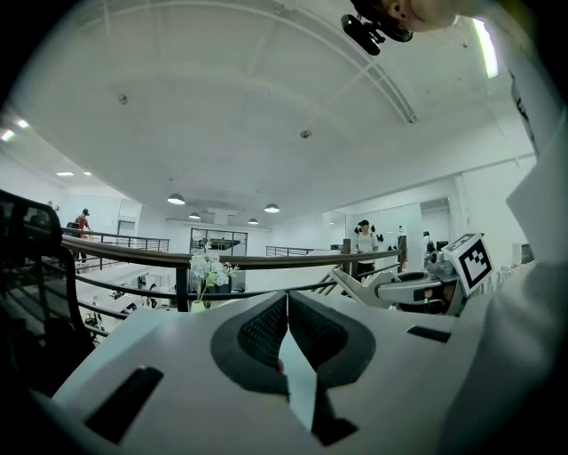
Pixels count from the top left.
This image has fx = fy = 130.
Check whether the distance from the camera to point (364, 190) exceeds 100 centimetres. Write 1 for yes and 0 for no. 1
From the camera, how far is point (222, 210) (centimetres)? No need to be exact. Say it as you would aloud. five hundred fifty-seven centimetres
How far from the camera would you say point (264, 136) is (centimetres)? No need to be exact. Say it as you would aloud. two hundred sixty-seven centimetres
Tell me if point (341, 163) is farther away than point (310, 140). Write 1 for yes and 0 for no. 1
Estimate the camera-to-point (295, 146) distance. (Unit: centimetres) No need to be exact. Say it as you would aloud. two hundred ninety-nine centimetres
